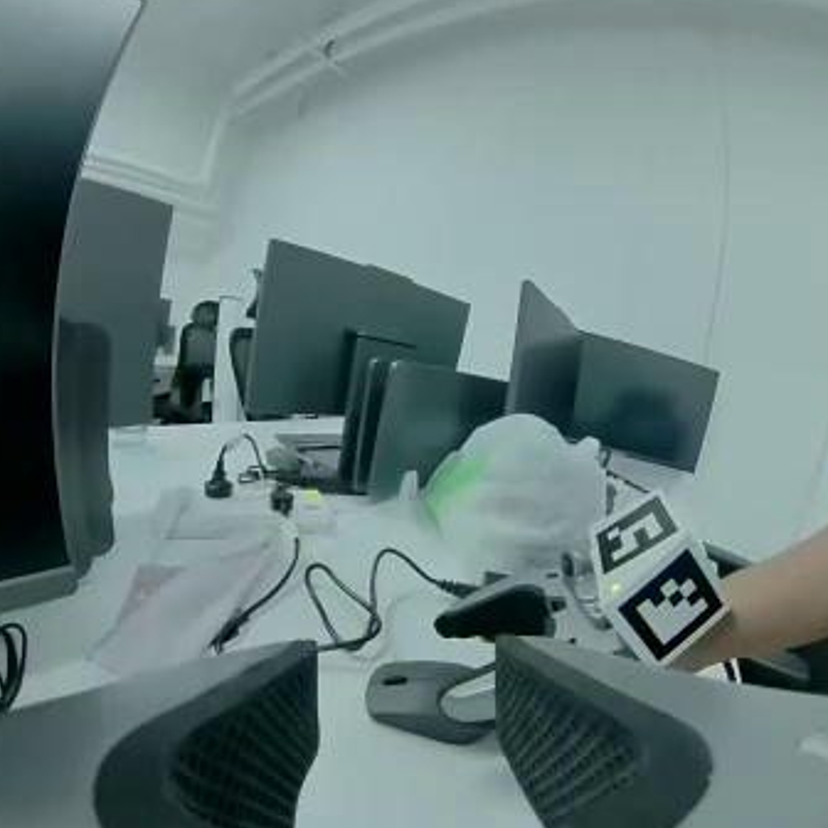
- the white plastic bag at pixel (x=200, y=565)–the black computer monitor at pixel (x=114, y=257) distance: 40.5 cm
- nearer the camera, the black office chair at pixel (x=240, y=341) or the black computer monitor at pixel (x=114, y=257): The black computer monitor
